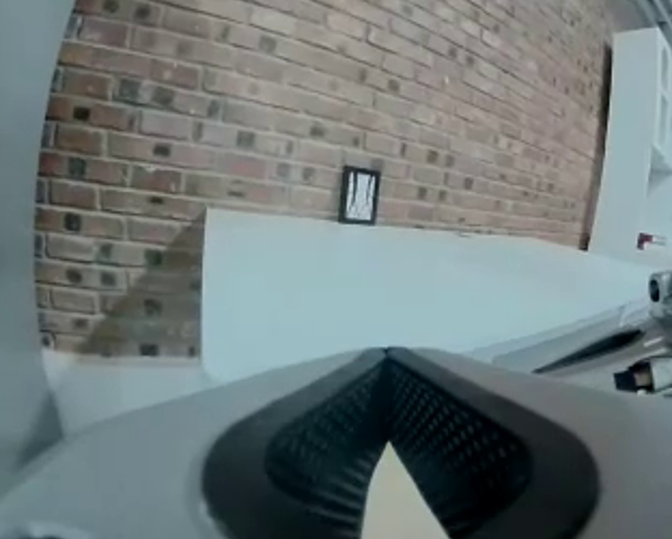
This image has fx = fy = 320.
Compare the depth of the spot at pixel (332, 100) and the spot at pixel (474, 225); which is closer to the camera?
the spot at pixel (332, 100)
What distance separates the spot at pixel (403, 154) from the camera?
about 0.883 m
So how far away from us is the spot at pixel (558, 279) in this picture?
about 0.594 m
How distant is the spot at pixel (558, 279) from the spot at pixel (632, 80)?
about 1.460 m
